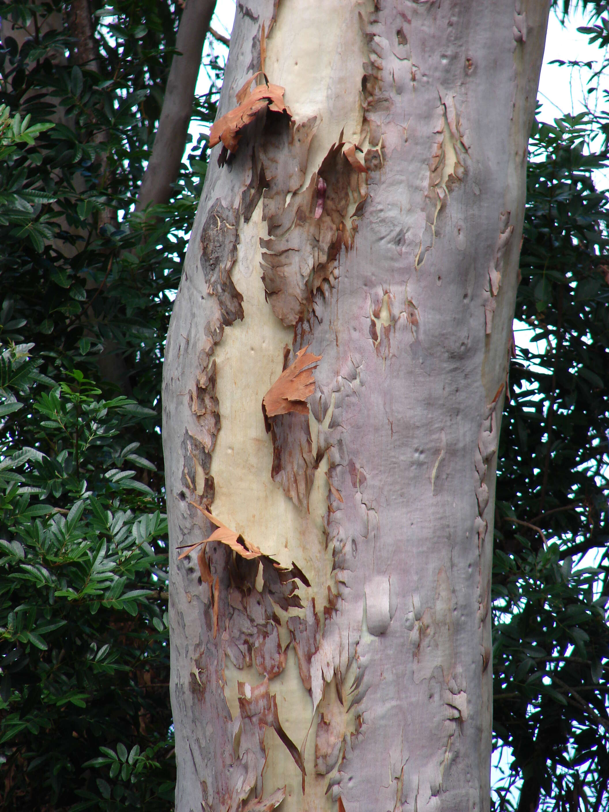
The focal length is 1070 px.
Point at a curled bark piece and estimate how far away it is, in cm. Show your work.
Position in the image: (257, 723)
Edges: (245, 682), (303, 780)
Size in the image = sqrt((303 - 245)^2 + (780 - 682)^2) = 114 px
True size: about 16.5 cm
Distance = focal length * true size / size in the image = 1070 * 16.5 / 114 = 154.9 cm
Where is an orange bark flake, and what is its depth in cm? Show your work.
Position in the image: (291, 387)
Edges: (266, 430), (314, 355)
Size in the image = sqrt((314 - 266)^2 + (430 - 355)^2) = 89 px
True size: about 13.0 cm
Distance = focal length * true size / size in the image = 1070 * 13.0 / 89 = 156.3 cm
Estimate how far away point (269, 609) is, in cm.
156.1
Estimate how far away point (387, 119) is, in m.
1.582
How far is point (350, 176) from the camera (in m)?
1.587
